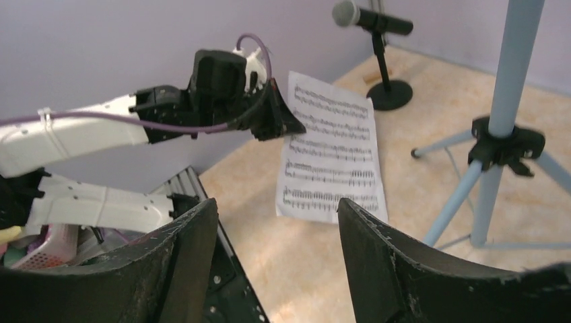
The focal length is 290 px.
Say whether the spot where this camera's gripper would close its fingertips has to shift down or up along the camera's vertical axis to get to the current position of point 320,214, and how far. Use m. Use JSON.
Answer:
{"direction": "down", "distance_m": 0.071}

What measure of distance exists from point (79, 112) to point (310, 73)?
65.1cm

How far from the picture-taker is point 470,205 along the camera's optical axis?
0.493 m

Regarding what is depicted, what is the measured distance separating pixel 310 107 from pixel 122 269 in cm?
54.5

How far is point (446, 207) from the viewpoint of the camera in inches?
11.93

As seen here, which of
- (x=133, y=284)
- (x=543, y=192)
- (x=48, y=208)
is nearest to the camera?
(x=133, y=284)

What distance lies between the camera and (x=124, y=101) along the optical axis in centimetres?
40.6

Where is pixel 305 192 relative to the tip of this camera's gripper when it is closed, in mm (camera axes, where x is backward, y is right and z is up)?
(-380, 39, -33)

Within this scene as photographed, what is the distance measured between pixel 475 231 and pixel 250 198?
1.486 feet

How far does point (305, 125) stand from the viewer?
1.859 feet

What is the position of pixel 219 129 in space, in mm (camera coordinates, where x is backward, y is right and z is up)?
(-437, -100, 51)

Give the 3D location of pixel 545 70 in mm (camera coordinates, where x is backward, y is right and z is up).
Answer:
(-591, 534, 191)

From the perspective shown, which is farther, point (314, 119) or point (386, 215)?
point (314, 119)

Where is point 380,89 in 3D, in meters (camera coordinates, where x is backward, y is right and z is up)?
(-0.754, 0.247, 0.193)

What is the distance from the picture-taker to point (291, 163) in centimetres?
53.4

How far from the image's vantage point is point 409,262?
2.83 inches

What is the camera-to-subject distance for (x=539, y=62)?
0.594m

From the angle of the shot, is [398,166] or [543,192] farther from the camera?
[398,166]

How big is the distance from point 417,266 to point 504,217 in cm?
51.0

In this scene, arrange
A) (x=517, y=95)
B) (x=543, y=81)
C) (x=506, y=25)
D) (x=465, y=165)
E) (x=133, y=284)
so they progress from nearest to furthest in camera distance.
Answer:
(x=133, y=284) → (x=506, y=25) → (x=517, y=95) → (x=465, y=165) → (x=543, y=81)

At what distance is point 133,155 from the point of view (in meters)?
0.757

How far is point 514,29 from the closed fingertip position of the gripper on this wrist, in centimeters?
20.4

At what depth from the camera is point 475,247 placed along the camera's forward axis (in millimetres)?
413

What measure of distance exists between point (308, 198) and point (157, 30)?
494 millimetres

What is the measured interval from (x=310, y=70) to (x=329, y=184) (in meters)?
0.464

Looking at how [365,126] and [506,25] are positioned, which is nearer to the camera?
[506,25]

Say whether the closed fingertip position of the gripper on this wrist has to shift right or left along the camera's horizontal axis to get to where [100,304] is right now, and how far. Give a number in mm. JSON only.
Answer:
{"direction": "left", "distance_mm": 30}
